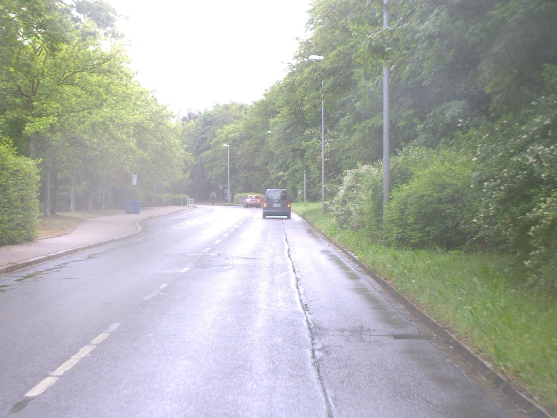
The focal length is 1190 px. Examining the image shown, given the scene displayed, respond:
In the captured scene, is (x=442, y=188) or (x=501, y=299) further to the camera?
(x=442, y=188)

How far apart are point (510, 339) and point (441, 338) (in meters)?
2.63

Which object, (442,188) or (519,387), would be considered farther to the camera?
(442,188)

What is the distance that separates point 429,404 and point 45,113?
42.8 meters

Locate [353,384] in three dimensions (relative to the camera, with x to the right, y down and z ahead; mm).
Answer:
(607, 1419, 9719)

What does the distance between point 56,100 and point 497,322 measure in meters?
37.6

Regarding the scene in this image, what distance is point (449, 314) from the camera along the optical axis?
13.3 meters

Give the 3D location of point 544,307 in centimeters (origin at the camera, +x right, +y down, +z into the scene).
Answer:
(271, 99, 1218)

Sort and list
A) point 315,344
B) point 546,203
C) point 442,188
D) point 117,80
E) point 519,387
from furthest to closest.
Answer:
point 117,80 > point 442,188 > point 546,203 > point 315,344 > point 519,387

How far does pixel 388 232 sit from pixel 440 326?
549 inches

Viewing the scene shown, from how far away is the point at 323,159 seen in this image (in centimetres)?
6838

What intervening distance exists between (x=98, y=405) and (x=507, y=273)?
867 centimetres

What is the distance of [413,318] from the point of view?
14.9 meters

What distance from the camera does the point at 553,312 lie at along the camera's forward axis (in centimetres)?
1188

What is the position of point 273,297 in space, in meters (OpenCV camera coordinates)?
(-0.07, 1.27, 17.23)

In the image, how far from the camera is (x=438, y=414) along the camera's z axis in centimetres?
846

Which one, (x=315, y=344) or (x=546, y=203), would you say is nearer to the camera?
(x=315, y=344)

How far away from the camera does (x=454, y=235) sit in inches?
869

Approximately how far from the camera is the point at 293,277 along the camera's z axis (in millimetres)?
20997

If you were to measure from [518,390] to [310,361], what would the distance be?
2509 mm

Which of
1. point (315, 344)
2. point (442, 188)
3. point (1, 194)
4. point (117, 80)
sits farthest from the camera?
point (117, 80)

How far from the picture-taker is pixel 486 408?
8.66 metres

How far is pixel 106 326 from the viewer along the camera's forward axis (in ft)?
43.3
